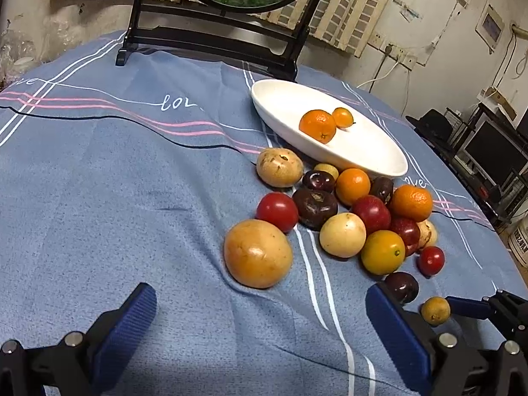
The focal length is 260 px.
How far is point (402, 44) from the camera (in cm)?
103.6
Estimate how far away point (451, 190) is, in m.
0.431
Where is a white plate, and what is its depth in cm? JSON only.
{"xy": [363, 145], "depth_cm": 40.7}
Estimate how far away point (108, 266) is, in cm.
13.7
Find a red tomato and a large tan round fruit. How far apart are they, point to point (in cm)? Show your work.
Red tomato: pixel (277, 209), depth ≈ 19.5 cm
Large tan round fruit: pixel (258, 255), depth ≈ 15.0 cm
Offset in the image plane ≈ 3.0 cm
Depth offset = 19.5 − 15.0 = 4.5 cm
Distance = √(offset in the image plane² + depth offset²) = √(3.0² + 4.5²) = 5.4 cm
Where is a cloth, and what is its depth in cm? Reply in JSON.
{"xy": [277, 388], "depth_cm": 11.7}
